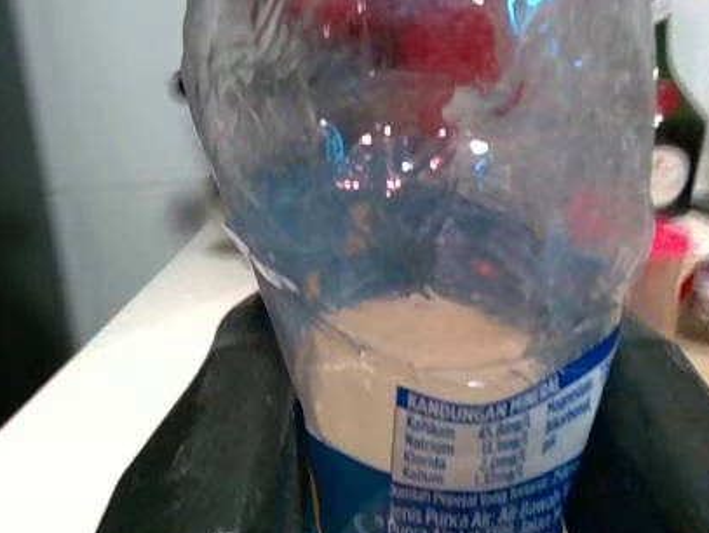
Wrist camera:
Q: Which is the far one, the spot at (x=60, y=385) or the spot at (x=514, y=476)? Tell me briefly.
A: I'd go with the spot at (x=60, y=385).
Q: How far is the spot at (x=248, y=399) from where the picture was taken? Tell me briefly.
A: It's 6.8cm away.
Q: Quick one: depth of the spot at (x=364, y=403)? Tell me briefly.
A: Somewhere near 6.4cm.
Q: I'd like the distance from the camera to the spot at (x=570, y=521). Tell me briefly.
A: Its depth is about 7.8cm.
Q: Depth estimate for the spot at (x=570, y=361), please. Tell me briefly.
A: Maybe 6.4cm.
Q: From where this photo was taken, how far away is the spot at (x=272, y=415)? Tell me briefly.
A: The depth is 6.7cm.
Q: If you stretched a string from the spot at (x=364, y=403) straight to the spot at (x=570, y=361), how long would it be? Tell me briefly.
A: That's roughly 1.9cm.
